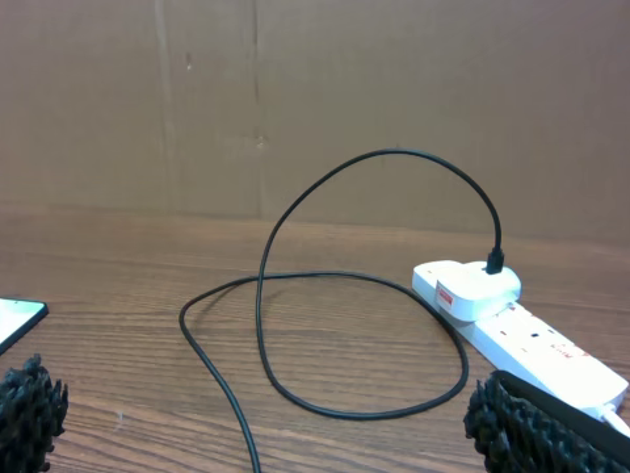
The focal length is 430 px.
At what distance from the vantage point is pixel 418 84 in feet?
1.81

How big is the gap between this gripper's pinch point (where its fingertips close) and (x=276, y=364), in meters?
0.29

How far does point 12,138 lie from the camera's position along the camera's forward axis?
0.66m

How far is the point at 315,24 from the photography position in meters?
0.54

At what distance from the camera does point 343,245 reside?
585 millimetres

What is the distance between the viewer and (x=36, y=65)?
606 mm

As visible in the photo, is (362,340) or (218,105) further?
(218,105)

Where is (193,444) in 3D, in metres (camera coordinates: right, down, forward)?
(-0.086, 0.147, 0.293)

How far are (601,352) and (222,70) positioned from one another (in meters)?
0.54

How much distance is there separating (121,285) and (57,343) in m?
0.11

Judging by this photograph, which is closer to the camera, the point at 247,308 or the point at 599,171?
the point at 247,308

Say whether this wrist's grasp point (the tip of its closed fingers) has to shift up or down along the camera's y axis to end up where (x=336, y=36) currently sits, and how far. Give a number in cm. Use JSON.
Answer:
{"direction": "up", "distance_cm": 28.8}

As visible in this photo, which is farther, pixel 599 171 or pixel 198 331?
pixel 599 171

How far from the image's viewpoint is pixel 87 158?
2.161 ft

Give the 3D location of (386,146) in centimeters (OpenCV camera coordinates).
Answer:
(9.6, -12.2, 59.0)

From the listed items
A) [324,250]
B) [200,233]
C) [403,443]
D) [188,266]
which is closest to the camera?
[403,443]

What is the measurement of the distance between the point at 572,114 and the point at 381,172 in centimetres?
23.7

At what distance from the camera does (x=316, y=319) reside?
1.414 ft

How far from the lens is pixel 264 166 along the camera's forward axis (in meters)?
0.62

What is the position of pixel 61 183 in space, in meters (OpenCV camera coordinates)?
(-0.432, -0.090, 0.685)

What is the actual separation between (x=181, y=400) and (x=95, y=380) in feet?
0.26

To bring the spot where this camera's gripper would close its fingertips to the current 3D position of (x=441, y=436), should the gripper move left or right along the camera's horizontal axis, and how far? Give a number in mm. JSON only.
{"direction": "right", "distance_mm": 98}

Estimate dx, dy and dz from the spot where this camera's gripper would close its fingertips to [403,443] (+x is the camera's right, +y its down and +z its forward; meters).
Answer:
(0.070, 0.111, 0.210)

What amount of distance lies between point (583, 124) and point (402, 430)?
44.8 cm

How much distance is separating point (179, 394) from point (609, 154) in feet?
1.87

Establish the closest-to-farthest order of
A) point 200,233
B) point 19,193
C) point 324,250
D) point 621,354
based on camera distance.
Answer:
point 621,354 < point 324,250 < point 200,233 < point 19,193

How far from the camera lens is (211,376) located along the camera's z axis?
35.3 centimetres
